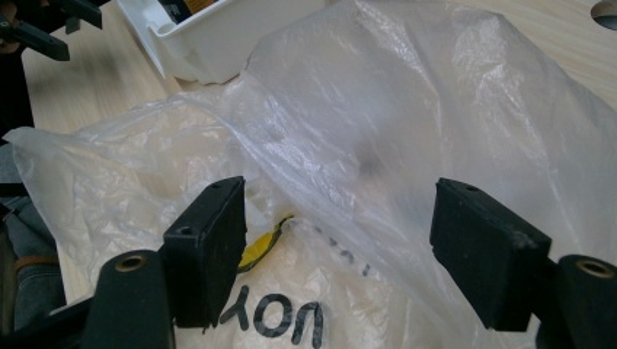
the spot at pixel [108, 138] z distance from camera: 215 millimeters
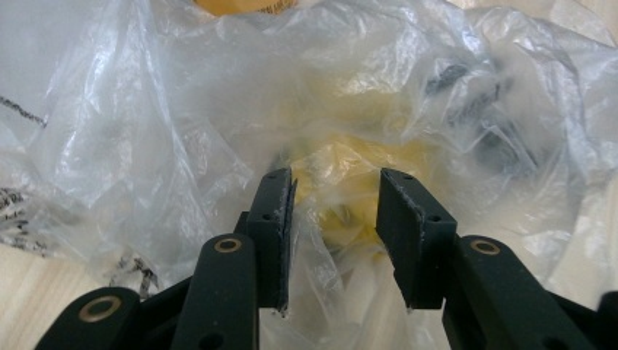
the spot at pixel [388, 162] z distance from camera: 127 millimeters
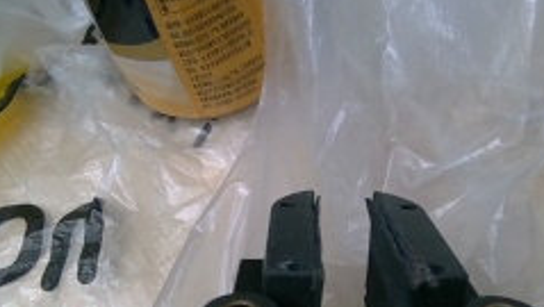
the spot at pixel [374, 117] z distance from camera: 136 millimeters
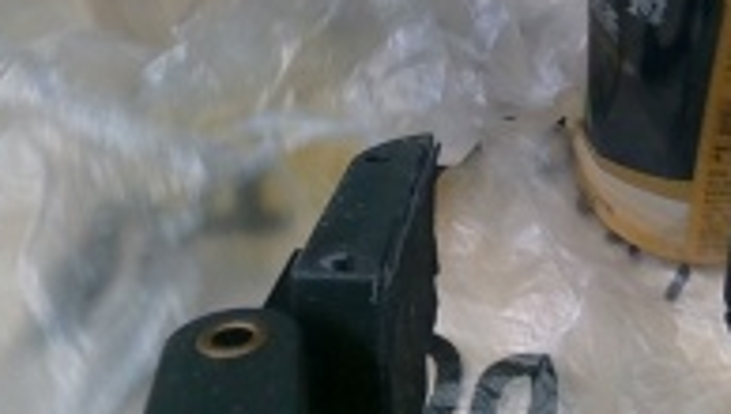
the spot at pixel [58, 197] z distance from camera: 243 millimeters
